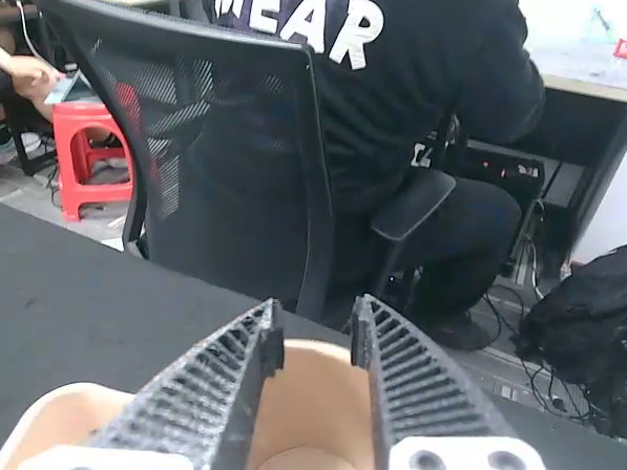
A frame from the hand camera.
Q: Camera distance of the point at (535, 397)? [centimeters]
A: Roughly 118.7 cm.
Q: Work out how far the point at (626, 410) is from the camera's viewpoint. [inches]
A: Roughly 37.1 in.
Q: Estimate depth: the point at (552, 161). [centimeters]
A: About 149.5 cm from the camera.
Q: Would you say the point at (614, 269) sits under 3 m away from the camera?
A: yes
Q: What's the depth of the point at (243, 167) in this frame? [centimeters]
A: 59.1 cm.
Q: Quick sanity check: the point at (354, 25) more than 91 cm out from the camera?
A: no
